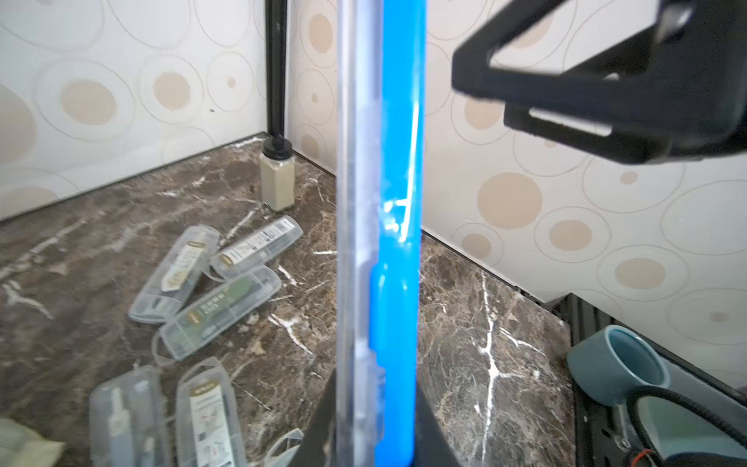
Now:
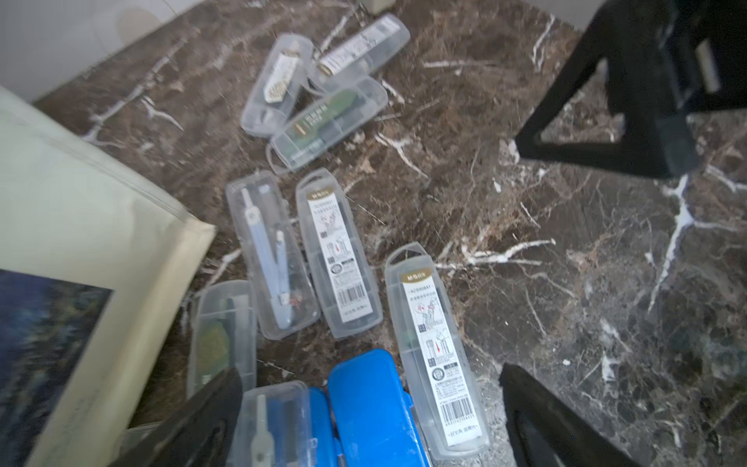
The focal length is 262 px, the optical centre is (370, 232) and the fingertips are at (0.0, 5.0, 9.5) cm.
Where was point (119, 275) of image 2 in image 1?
out of view
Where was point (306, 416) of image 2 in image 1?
out of view
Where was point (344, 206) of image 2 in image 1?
[228, 397]
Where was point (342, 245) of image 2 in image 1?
[221, 446]
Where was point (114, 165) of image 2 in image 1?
out of view
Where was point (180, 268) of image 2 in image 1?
out of view
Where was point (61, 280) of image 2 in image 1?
out of view
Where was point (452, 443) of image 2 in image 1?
out of view
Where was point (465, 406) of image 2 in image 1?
out of view
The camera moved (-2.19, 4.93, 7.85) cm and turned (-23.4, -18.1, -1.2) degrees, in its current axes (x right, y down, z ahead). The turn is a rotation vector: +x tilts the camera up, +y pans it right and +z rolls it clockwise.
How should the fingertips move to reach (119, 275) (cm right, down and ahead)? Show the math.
Match in image 1: out of view, so can't triangulate
Estimated depth ~ 15.9 cm
Right of the camera = (x - centre x) * depth / focal length = (119 - 370) * 15.9 / 262 = -15.2 cm
Down from the camera = (y - centre y) * depth / focal length = (275 - 232) * 15.9 / 262 = 2.6 cm
From the fingertips = (right, down, depth) - fingertips = (-15.2, 2.6, 15.9) - (0.0, 5.0, 9.5) = (-15.2, -2.4, 6.4) cm
Between the fingers? no
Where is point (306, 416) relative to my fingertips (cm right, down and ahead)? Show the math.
Match in image 1: out of view, so can't triangulate
Estimated depth ~ 17.1 cm
Right of the camera ~ -4.2 cm
Down from the camera ~ 11.3 cm
From the fingertips = (right, down, depth) - fingertips = (-4.2, 11.3, 17.1) - (0.0, 5.0, 9.5) = (-4.2, 6.3, 7.6) cm
Between the fingers? no
